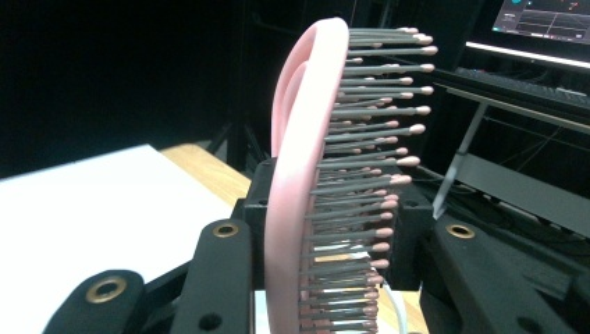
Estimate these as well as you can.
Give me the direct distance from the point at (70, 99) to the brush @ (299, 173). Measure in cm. 126.3
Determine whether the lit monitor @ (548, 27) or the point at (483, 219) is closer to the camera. lit monitor @ (548, 27)
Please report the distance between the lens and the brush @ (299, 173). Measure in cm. 6.6
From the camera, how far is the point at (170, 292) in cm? 6.4
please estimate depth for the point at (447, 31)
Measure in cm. 136.4
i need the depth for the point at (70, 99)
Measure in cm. 103.6
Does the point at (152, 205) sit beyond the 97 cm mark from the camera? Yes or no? No.
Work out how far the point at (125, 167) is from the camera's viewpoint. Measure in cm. 50.2
